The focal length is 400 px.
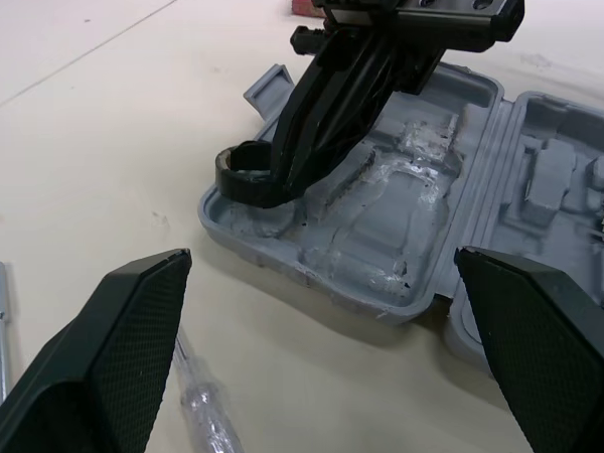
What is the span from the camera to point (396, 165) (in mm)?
245

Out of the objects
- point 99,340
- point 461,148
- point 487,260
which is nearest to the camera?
point 99,340

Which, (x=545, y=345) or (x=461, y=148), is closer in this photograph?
(x=545, y=345)

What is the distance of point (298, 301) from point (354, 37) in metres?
0.12

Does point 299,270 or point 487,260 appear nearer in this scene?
point 487,260

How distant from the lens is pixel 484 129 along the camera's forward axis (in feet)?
0.81

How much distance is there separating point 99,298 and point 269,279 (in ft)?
0.46

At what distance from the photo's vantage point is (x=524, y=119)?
10.54 inches

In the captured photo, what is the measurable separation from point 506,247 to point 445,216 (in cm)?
3.4

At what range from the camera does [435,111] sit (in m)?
0.28

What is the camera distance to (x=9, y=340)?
0.18 meters

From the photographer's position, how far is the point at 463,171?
9.01 inches

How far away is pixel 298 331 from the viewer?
0.19 metres

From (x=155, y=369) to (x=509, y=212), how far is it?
0.20m

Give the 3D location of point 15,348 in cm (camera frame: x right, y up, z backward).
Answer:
(-13.5, -5.8, -18.1)

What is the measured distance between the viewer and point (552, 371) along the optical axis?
6.6cm

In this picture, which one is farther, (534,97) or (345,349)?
(534,97)

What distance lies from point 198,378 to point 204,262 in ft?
0.20

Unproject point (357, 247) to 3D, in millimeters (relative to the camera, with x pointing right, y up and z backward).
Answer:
(29, -11, -207)

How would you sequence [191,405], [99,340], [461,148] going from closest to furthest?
[99,340] < [191,405] < [461,148]

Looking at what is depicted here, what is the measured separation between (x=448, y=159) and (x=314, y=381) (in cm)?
15.6

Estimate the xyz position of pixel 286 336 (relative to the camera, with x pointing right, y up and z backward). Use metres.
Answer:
(-0.008, -0.052, -0.186)

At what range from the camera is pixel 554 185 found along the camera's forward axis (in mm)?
218
